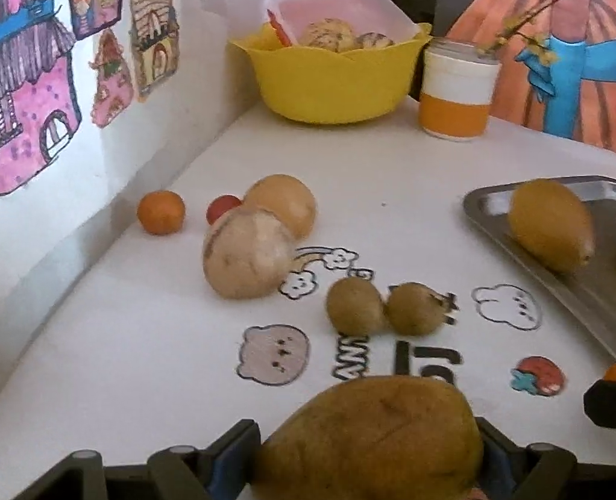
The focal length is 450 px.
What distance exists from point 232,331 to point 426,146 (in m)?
0.314

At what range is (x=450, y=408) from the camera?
0.111 meters

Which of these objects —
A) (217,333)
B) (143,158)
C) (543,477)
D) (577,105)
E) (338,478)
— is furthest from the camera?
(577,105)

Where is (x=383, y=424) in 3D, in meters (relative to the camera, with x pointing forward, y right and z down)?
(0.107, 0.019, 0.044)

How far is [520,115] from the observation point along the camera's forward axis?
2.523 feet

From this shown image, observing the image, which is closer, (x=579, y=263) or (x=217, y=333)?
(x=217, y=333)

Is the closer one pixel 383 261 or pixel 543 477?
pixel 543 477

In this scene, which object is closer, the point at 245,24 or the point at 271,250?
the point at 271,250

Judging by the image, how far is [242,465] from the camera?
0.119 m

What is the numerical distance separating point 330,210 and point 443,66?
23.1 centimetres

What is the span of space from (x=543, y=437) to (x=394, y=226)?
179 millimetres

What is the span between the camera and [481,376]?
19.0cm

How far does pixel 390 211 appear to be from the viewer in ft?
1.059

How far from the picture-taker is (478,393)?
0.182 metres

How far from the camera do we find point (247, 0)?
480 millimetres

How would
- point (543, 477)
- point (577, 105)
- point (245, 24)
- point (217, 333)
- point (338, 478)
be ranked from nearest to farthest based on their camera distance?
point (543, 477) < point (338, 478) < point (217, 333) < point (245, 24) < point (577, 105)

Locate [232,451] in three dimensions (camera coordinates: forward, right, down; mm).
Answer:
(115, -22, 55)

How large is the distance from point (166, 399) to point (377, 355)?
99 mm

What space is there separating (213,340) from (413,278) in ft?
0.392

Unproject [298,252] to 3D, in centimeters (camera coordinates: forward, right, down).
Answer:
(27.6, -0.6, 0.2)

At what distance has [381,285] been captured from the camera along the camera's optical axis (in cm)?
24.9

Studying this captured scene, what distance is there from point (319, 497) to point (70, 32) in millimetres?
241

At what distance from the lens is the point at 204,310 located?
22.9cm
